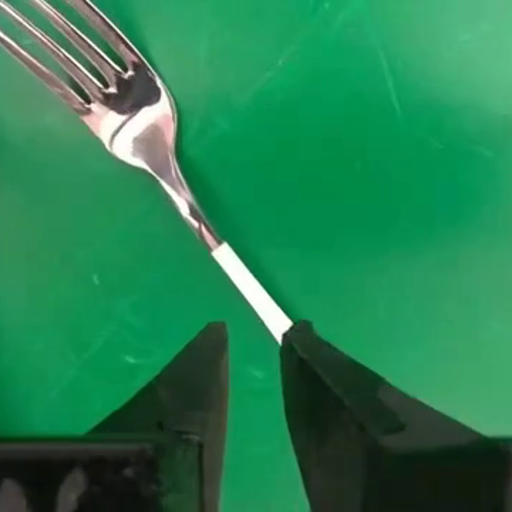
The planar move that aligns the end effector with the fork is 3.2 cm to the left and 5.4 cm up.
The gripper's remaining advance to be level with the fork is 2.2 cm.
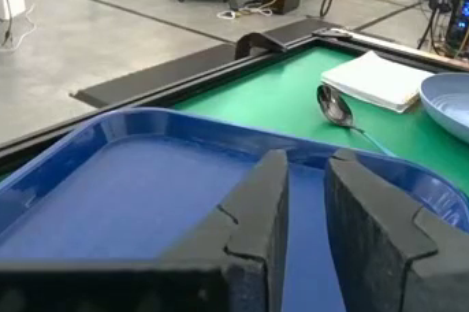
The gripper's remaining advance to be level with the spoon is 38.8 cm.
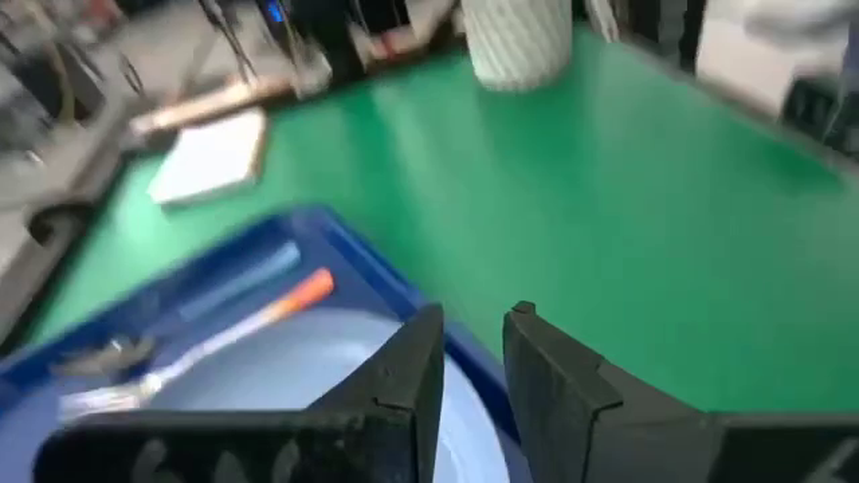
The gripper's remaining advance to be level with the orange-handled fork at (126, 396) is 16.0 cm.
